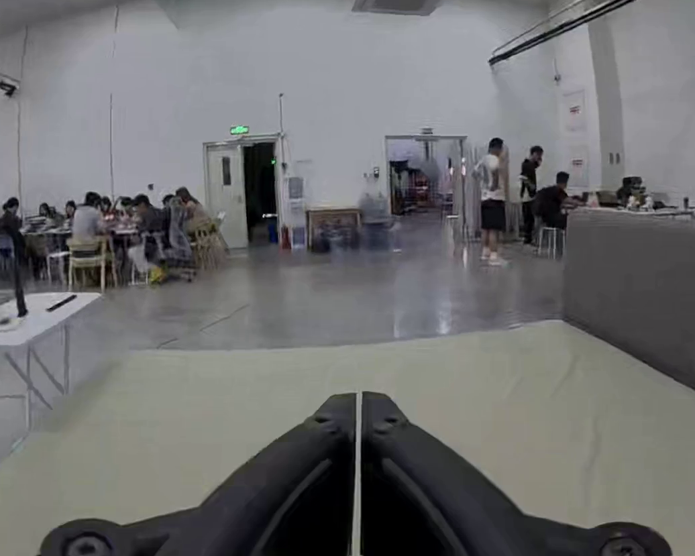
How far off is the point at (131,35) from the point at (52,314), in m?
7.67 m
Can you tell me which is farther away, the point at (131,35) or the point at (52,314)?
the point at (131,35)
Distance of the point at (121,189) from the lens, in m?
6.58 m
